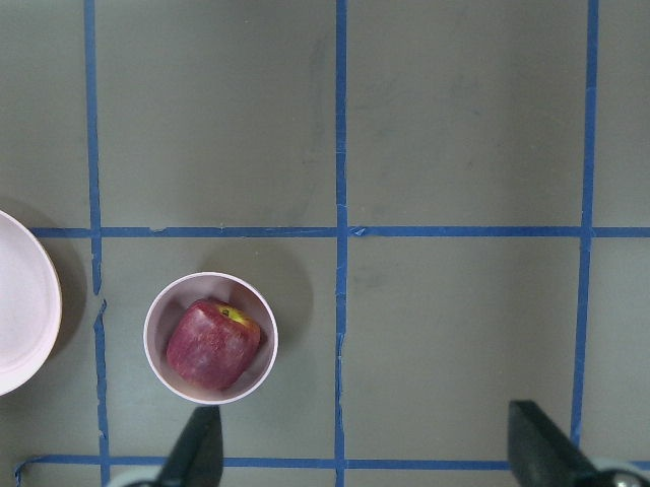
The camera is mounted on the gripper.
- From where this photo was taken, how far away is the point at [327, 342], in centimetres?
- about 47 cm
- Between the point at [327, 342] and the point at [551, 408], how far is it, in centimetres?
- about 23 cm
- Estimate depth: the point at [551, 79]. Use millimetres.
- about 438 mm
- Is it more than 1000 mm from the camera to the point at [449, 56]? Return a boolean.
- false
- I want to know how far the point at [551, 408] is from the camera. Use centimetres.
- about 47 cm
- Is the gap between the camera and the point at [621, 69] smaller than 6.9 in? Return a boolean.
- false
